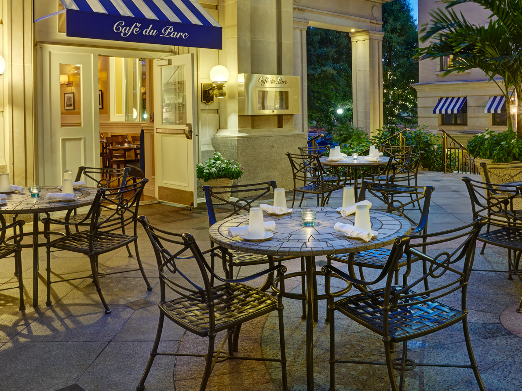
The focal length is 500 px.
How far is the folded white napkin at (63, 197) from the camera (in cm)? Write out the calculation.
Opposite edges: (46, 196), (76, 197)
Real span ≈ 29.6 cm
Span in pixels = √((76 - 46)² + (197 - 196)²) = 30 px
Depth = focal length · real span / span in pixels = 500 · 29.6 / 30 = 493.3 cm
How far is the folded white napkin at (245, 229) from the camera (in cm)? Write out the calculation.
Opposite edges: (228, 234), (275, 227)
Real span ≈ 32.4 cm
Span in pixels = √((275 - 228)² + (234 - 227)²) = 48 px
Depth = focal length · real span / span in pixels = 500 · 32.4 / 48 = 337.5 cm
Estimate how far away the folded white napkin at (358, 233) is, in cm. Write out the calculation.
Opposite edges: (334, 225), (375, 236)
Real span ≈ 27.4 cm
Span in pixels = √((375 - 334)² + (236 - 225)²) = 42 px
Depth = focal length · real span / span in pixels = 500 · 27.4 / 42 = 326.2 cm
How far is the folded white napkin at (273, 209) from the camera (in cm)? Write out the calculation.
Opposite edges: (259, 205), (292, 211)
Real span ≈ 27.1 cm
Span in pixels = √((292 - 259)² + (211 - 205)²) = 34 px
Depth = focal length · real span / span in pixels = 500 · 27.1 / 34 = 398.5 cm
